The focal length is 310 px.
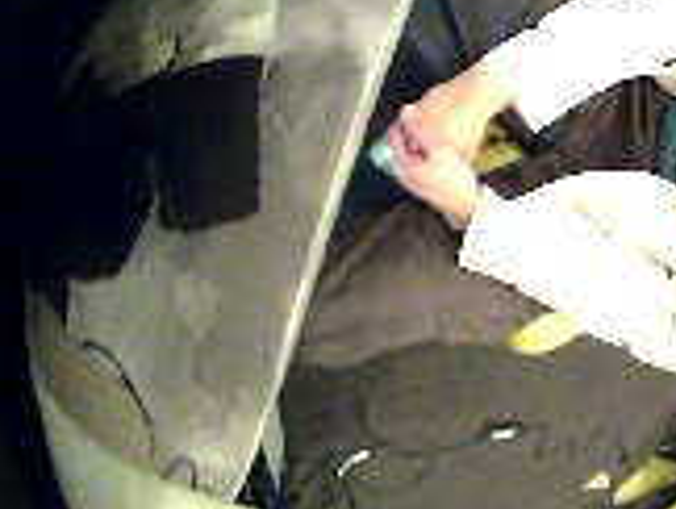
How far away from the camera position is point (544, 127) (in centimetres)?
32.2

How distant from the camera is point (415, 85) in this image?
0.36 m

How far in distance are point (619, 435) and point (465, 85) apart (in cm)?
195.3

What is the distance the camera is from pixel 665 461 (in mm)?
1048

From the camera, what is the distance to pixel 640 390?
99.2 centimetres

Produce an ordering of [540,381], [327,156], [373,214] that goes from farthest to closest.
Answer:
[540,381] → [373,214] → [327,156]

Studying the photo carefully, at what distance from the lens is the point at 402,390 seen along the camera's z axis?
3.525 feet

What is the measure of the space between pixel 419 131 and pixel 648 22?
26.6 centimetres

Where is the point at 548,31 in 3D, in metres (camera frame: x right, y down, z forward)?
(0.165, -0.240, 0.245)

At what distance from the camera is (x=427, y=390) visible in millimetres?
1068

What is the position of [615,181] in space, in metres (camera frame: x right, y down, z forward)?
(0.266, -0.090, 0.237)

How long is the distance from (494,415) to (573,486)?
0.96 m

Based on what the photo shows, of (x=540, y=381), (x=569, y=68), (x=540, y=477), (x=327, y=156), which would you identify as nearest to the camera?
(x=327, y=156)

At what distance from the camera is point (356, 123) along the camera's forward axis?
160 millimetres

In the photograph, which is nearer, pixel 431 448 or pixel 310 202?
pixel 310 202

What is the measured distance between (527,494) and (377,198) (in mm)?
1766

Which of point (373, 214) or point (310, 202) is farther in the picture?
point (373, 214)

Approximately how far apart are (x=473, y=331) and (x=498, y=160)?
25.0 cm

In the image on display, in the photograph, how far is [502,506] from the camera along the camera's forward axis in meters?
1.26

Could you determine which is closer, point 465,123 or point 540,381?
point 465,123

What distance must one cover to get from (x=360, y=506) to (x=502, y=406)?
2.646 feet

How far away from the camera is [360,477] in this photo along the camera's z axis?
3.984 feet

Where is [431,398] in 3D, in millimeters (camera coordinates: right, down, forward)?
(282, 507, 1076)
